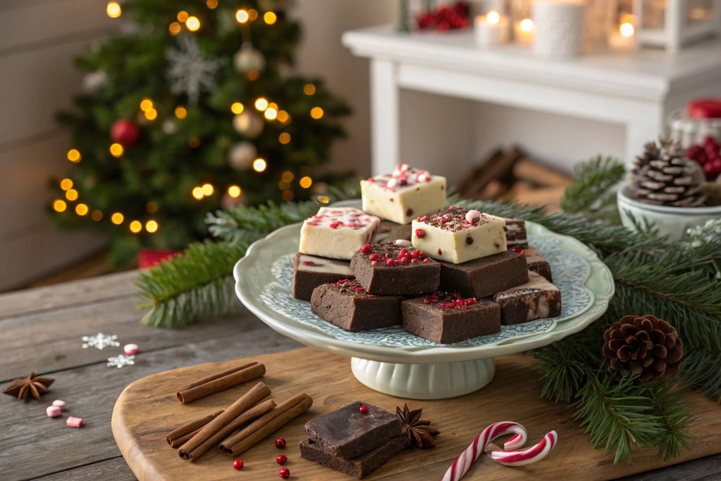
In this image, which is closer: the snowflake ornament seen at (191, 69) or the large pinecone seen at (643, 348)?
large pinecone
What distance is there between the cinnamon stick seen at (266, 425) and the surface at (27, 85) (millimetres)? Digits only.
1314
What is the distance between the camera and the cinnamon stick seen at (266, 425) (millimetres)? Digits only.
807
Which is nearer to us in this shot, the surface at (392, 130) or the chocolate fudge square seen at (450, 317)?
chocolate fudge square seen at (450, 317)
what's the real distance the large pinecone seen at (643, 348) to the snowflake ornament seen at (191, 69)
I need it in millimetres. Digits only.
1122
Estimate the distance that separates the chocolate fudge square seen at (450, 317) and the white chocolate fudge square seen at (459, 235). I need it in millimetres. Digits only.
75
How far does the white chocolate fudge square seen at (459, 235) lie from the point of view of this shot (millimetres)? Digits only.
829
